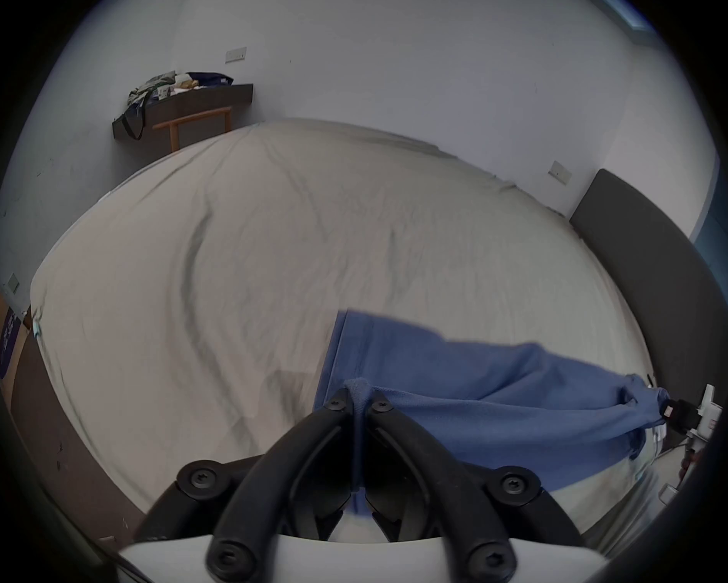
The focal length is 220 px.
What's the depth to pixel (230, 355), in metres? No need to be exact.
0.16 metres

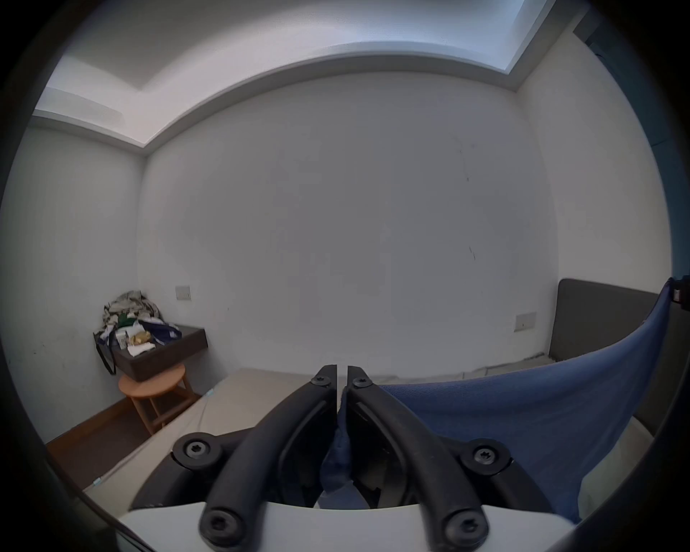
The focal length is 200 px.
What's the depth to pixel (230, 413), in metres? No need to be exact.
0.69 metres

